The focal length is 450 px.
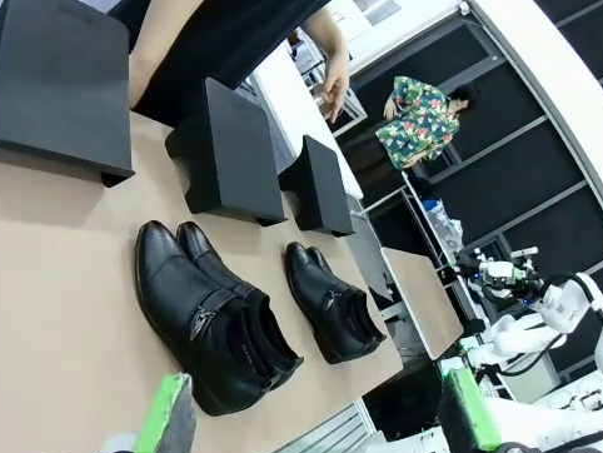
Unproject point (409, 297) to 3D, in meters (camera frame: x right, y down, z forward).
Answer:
(0.521, 0.338, 2.125)

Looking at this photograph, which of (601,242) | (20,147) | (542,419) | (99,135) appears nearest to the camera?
(20,147)

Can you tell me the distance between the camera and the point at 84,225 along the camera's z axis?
0.523 metres

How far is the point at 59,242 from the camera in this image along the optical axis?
1.559 feet

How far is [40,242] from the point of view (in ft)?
1.480

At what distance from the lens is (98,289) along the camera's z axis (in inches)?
19.38

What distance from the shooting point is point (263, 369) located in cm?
53.1

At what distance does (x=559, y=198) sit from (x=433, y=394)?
3.410 m

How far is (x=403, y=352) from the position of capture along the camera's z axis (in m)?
2.162

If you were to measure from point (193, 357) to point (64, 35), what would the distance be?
43.6cm

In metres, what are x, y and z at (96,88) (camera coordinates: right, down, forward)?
(-0.263, -0.180, 0.528)

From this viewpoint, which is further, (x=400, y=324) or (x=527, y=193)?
(x=527, y=193)

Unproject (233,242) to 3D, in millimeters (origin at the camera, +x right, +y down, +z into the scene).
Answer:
(-123, 27, 812)

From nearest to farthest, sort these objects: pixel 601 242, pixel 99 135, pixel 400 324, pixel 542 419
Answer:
pixel 99 135
pixel 542 419
pixel 400 324
pixel 601 242

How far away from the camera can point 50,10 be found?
0.472 metres

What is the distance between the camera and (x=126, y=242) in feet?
1.895

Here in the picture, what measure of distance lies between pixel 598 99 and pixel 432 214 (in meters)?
2.259

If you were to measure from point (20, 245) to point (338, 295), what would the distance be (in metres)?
0.598

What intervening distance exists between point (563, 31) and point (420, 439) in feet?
16.115

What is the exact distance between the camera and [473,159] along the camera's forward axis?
494.3 cm

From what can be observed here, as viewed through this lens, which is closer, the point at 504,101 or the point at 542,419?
the point at 542,419

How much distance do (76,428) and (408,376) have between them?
1.990 m

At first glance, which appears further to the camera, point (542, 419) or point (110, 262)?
point (542, 419)
